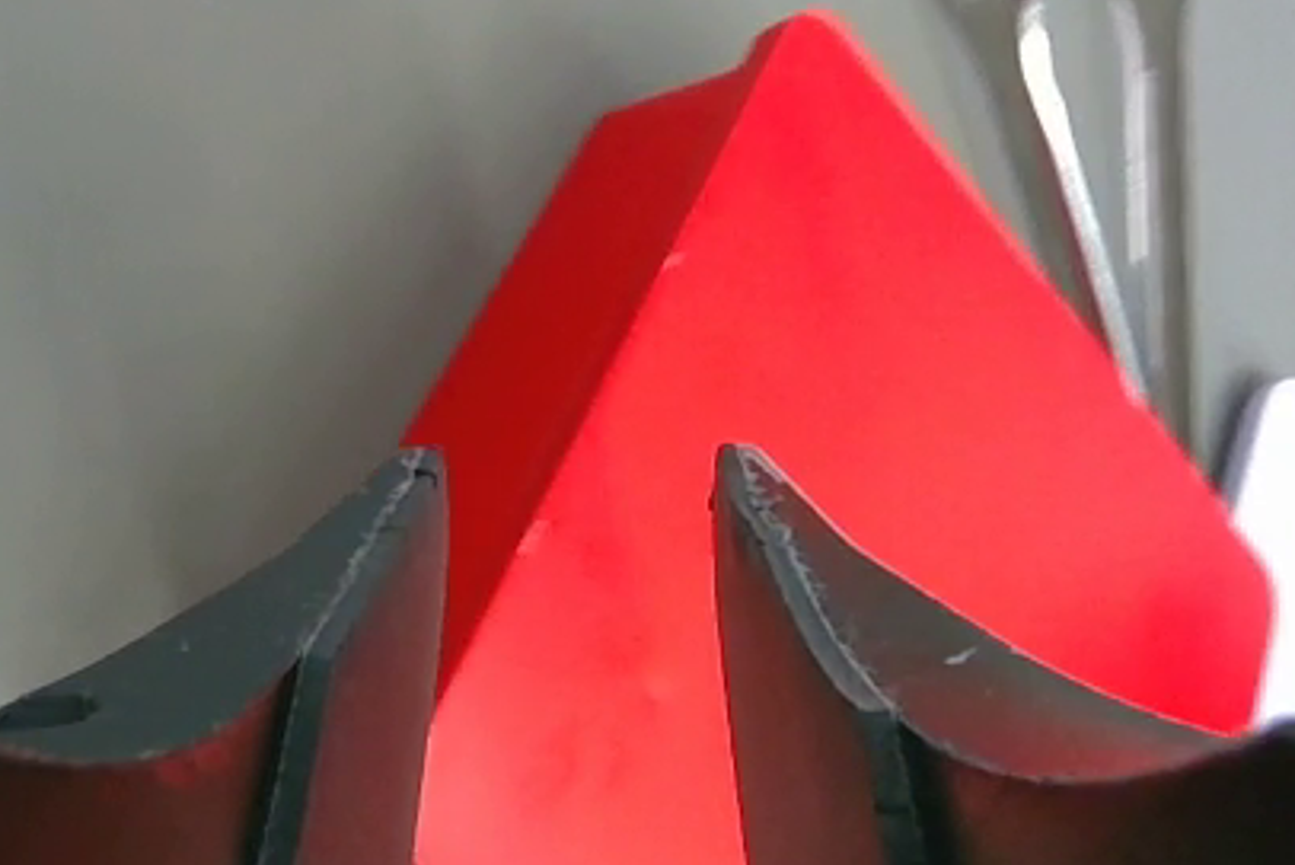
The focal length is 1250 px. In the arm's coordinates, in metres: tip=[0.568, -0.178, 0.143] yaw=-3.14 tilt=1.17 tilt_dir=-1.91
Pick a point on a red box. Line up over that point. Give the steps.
Red box: at (872, 381)
Going straight down, the gripper lands at: (198, 505)
Gap right in the picture ~ 0.117 m
Gap up in the picture ~ 0.026 m
Picture right, in the arm's axes = (cos(yaw), sin(yaw)) = (cos(-3.14), sin(-3.14)) = (-1.000, -0.002)
Picture up, in the arm's axes = (-sin(yaw), cos(yaw)) = (0.002, -1.000)
Move = gap right * picture right + gap up * picture up = 0.117 * (-1.000, -0.002) + 0.026 * (0.002, -1.000) = (-0.117, -0.026) m
Target = tip + move = (0.568, -0.178) + (-0.117, -0.026) = (0.451, -0.204) m
Length of the move = sqrt((-0.117)**2 + (-0.026)**2) = 0.120 m
Lined up to begin with (within 0.02 m)? 0.120 >= 0.02, so no
